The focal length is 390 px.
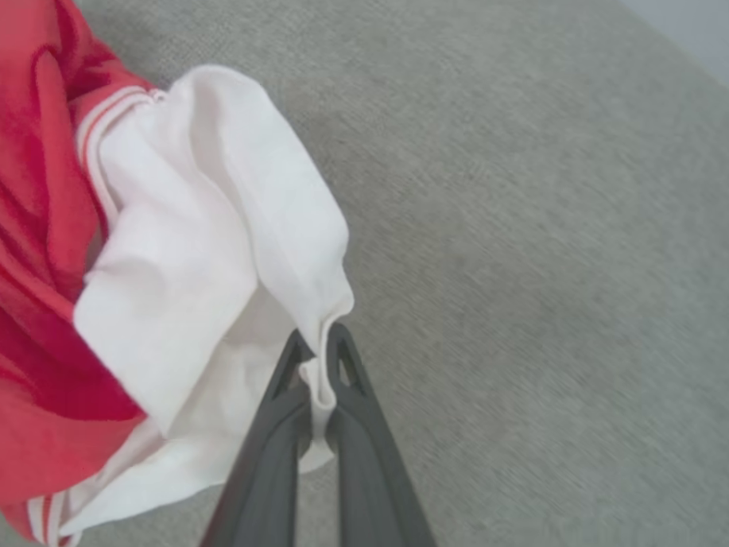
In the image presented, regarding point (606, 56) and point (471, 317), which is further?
point (606, 56)

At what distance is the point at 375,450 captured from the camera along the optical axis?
0.064 metres

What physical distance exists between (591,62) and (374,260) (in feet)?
0.484

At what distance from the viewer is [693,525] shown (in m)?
0.187

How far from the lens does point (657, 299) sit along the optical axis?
0.192 meters

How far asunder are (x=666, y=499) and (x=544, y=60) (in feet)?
0.669

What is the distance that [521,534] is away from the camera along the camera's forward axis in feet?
0.558

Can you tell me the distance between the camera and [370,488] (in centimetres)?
5.9

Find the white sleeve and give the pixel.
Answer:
(199,245)

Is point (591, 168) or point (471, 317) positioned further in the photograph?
point (591, 168)

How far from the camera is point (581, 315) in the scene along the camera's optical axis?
182mm

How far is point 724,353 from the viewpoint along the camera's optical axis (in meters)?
0.197

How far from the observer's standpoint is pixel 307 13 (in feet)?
0.564

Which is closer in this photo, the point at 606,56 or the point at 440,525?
the point at 440,525

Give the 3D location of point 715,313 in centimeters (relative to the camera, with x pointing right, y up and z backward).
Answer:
(16.0, -1.8, -19.8)

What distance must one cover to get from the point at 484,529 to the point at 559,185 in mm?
150

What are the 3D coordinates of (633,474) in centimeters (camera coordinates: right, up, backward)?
(11.4, -8.6, -18.2)

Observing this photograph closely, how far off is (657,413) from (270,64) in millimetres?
226
